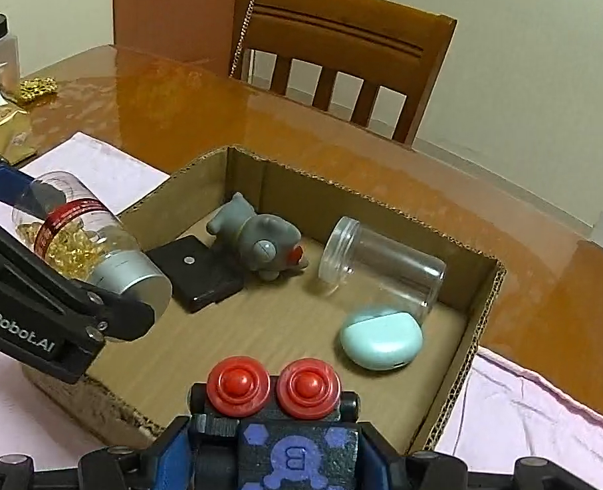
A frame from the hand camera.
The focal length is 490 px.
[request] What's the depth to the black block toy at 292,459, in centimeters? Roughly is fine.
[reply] I'd estimate 11 cm.
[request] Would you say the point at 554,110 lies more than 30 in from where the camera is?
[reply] Yep.
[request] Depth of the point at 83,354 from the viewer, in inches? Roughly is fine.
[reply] 5 in from the camera.
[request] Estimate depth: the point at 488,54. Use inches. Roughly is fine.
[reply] Around 70 in.
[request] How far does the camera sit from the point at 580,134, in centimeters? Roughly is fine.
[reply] Around 173 cm.
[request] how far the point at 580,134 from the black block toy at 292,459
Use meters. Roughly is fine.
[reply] Around 2.03 m, point to point.
